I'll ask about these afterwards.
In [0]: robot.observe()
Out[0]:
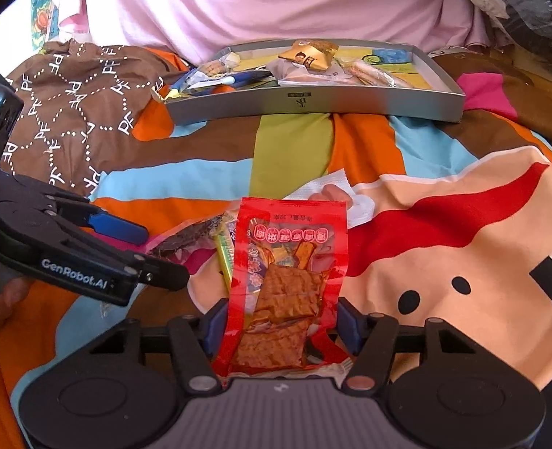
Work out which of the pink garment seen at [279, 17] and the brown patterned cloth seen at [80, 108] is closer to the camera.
the brown patterned cloth
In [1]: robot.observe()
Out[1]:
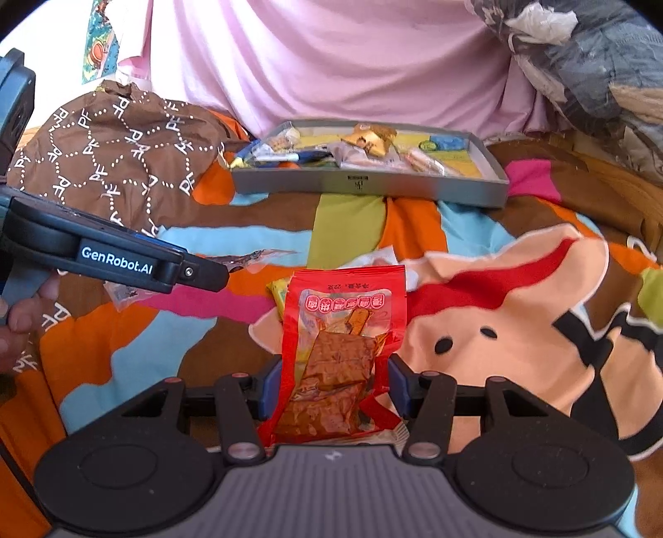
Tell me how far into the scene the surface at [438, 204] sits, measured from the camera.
~13.4 in
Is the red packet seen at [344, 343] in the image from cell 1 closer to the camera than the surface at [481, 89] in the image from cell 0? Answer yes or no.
yes
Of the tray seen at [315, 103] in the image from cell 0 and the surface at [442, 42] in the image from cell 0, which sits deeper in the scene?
the surface at [442, 42] in the image from cell 0
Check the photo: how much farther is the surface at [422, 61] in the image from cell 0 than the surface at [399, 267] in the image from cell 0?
~6.9 in
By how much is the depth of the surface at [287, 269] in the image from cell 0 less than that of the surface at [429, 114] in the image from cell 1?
14.1 in
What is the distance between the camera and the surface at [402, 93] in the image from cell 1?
~19.5 in
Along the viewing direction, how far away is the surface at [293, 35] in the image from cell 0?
~16.4 in
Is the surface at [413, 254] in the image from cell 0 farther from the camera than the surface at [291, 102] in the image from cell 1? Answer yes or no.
no
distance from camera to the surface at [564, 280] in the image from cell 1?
~7.6 in
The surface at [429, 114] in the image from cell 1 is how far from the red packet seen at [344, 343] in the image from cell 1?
~21.2 in
